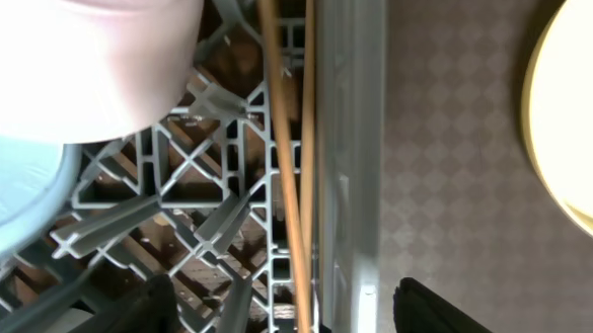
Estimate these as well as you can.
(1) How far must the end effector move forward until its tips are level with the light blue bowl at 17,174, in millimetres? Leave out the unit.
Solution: 45
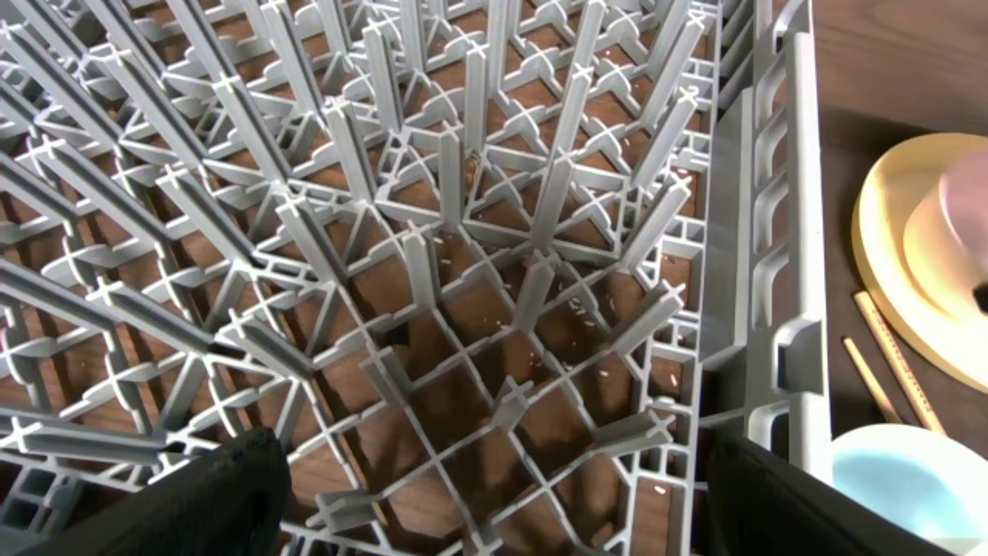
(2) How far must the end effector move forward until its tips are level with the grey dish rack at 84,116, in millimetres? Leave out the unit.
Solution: 227
